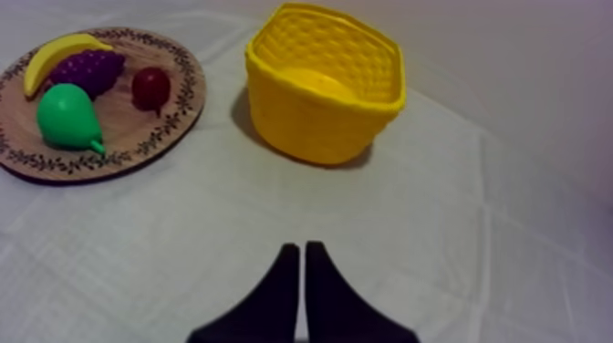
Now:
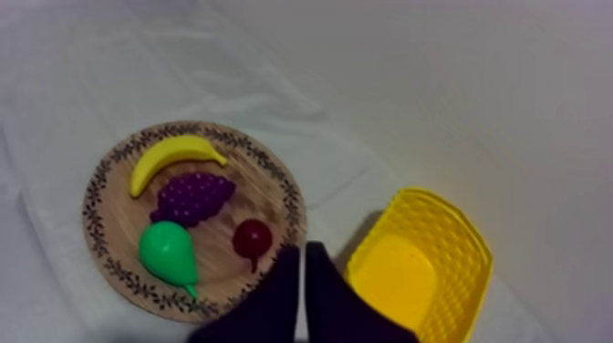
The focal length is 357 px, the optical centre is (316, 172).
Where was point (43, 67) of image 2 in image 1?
out of view
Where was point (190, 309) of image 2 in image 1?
[100, 165]
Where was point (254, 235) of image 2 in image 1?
[150, 77]
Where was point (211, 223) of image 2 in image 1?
[108, 95]
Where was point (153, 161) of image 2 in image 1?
[42, 59]
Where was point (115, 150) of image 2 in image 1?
[6, 72]
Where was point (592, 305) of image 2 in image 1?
[524, 89]
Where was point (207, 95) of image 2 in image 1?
[85, 15]
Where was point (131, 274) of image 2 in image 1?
[35, 155]
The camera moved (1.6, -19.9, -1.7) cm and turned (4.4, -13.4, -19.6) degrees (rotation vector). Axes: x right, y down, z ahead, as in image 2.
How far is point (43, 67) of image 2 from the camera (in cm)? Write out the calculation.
Same point in image 1: out of view, so can't triangulate
Depth ≈ 49.0 cm
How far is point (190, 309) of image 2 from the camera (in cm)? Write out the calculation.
Same point in image 1: (100, 165)
Lens distortion: too large to triangulate
Depth ≈ 36.7 cm
